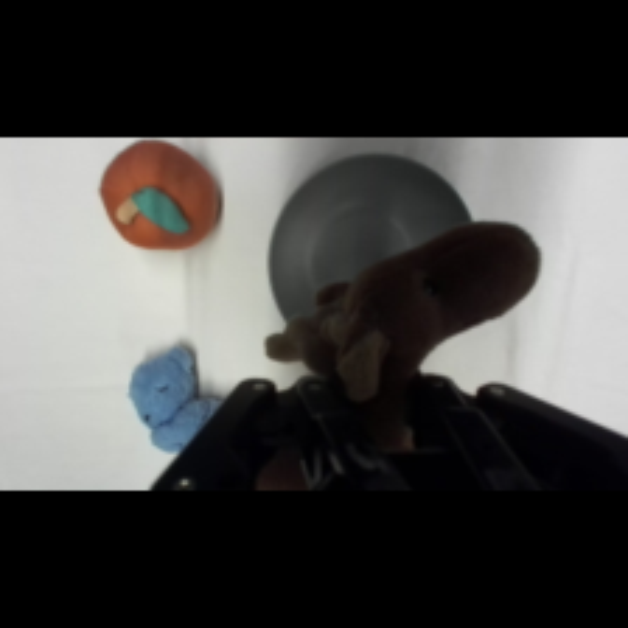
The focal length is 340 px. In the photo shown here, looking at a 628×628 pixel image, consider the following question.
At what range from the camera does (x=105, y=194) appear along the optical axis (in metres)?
0.285

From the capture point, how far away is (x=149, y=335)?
1.238 ft

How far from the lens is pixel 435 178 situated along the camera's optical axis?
1.013ft

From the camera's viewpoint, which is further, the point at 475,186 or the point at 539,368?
the point at 539,368

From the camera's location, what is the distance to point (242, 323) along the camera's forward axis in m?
0.369

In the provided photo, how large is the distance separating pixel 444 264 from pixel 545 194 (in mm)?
287

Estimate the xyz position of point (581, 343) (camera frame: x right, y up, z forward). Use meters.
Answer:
(0.280, -0.027, 0.356)

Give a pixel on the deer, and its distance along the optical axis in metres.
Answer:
[421, 312], 0.118 metres

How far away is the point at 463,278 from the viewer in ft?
0.389

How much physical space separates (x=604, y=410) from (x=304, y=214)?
1.269 ft

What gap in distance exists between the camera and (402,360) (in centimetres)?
12.0

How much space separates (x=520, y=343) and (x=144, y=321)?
40.6 centimetres

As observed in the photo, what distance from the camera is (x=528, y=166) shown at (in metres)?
0.320

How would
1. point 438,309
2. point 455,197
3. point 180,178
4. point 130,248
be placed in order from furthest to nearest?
1. point 130,248
2. point 455,197
3. point 180,178
4. point 438,309

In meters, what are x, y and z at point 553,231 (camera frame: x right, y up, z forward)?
(0.234, 0.085, 0.332)

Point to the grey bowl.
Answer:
(363, 225)

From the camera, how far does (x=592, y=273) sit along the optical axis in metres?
0.339

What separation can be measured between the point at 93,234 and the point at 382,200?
11.76 inches
